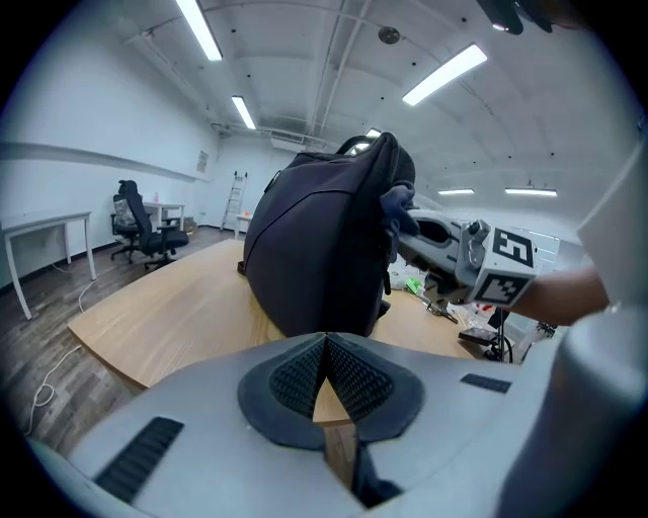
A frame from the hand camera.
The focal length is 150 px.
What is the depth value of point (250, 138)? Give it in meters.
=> 3.77
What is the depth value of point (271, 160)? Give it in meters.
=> 4.09
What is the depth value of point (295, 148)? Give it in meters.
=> 3.79
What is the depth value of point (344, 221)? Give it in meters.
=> 0.17
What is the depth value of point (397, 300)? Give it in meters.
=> 0.53
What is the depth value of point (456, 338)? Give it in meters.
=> 0.34
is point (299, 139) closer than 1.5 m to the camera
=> no
